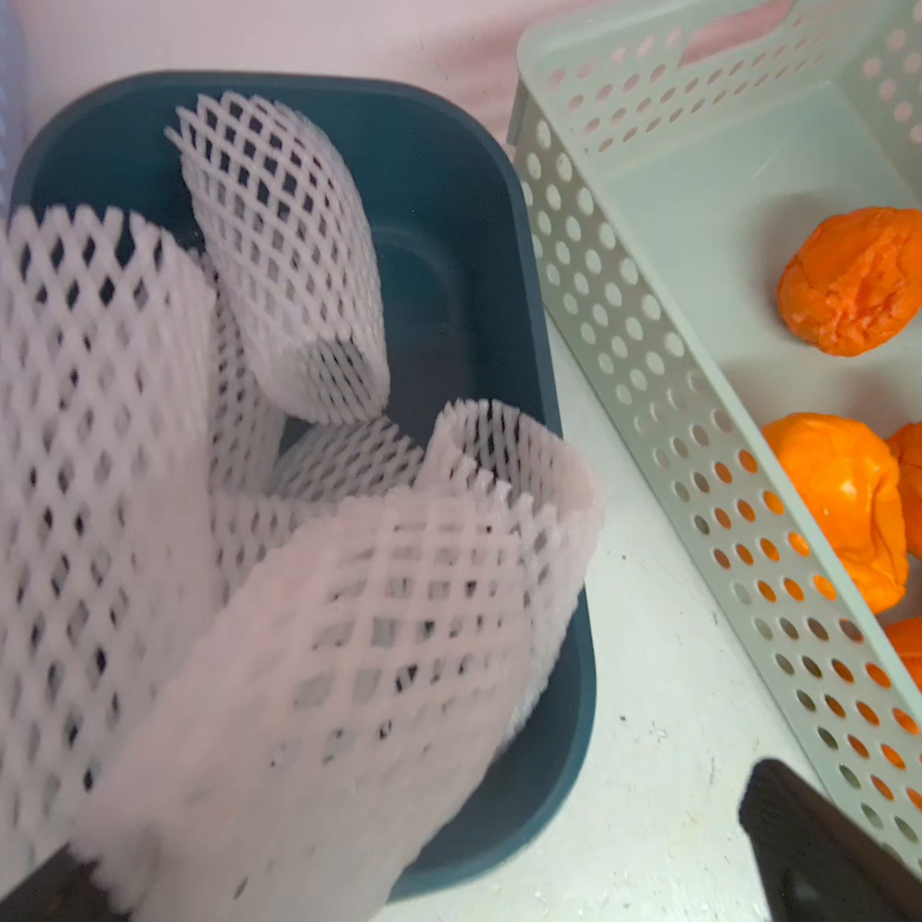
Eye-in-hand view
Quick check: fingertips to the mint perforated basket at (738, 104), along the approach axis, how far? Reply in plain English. About 0.294 metres along the axis.
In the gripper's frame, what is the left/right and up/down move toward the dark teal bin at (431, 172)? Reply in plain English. To center the dark teal bin at (431, 172) on the tool axis, the gripper moves 0.014 metres to the left and 0.084 metres up.
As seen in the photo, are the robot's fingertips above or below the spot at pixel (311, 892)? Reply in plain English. In the photo, the robot's fingertips are above the spot at pixel (311, 892).
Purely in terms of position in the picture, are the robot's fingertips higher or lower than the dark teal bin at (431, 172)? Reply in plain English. In the picture, the robot's fingertips appear lower than the dark teal bin at (431, 172).
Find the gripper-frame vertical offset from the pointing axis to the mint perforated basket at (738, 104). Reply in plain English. In the gripper frame, the vertical correction needed to align with the mint perforated basket at (738, 104) is 0.113 metres up.
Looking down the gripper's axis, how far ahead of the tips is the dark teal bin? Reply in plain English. About 0.196 metres.
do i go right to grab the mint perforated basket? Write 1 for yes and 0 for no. 1
